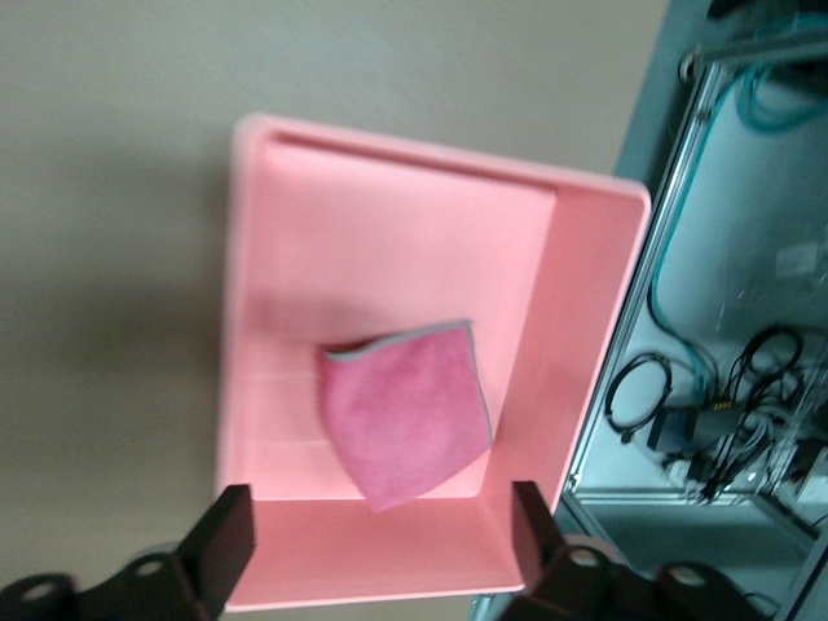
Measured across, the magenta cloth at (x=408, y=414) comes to 13.3 cm.
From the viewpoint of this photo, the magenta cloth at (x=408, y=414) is 39.9 cm away.
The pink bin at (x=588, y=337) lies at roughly 35.6 cm from the camera.
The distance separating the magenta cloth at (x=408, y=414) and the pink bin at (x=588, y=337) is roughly 15.0 cm.
